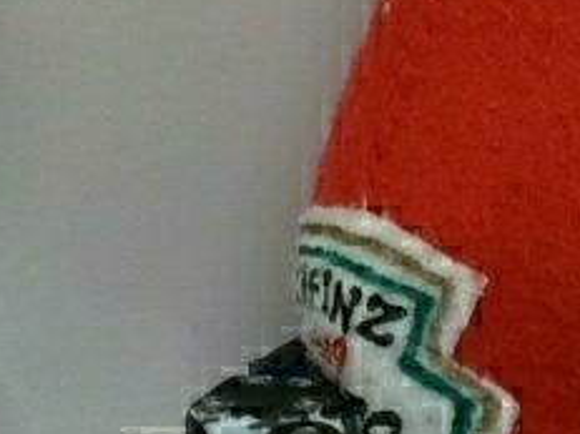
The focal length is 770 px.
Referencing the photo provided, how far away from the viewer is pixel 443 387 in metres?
0.128

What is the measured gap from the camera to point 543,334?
0.131 meters

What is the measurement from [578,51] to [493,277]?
0.142 ft

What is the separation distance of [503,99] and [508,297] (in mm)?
34

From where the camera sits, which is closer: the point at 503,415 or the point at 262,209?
the point at 503,415

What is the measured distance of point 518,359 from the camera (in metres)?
0.130

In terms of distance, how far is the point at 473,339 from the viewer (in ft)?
0.426

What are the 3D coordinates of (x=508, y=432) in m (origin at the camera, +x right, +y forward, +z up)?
(0.036, 0.128, -0.036)

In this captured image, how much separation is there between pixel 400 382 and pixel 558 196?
4.2 cm

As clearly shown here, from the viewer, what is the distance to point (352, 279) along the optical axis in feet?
0.437

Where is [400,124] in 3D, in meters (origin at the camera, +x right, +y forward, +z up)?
(0.019, 0.135, 0.016)

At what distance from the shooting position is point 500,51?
0.135m

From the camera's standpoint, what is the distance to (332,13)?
0.571ft

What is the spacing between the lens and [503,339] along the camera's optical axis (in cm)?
13.0

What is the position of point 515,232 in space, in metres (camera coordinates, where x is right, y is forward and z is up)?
(0.039, 0.132, -0.003)

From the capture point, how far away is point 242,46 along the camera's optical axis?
17.3cm

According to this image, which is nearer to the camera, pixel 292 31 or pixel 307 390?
pixel 307 390

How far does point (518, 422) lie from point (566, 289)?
0.078ft
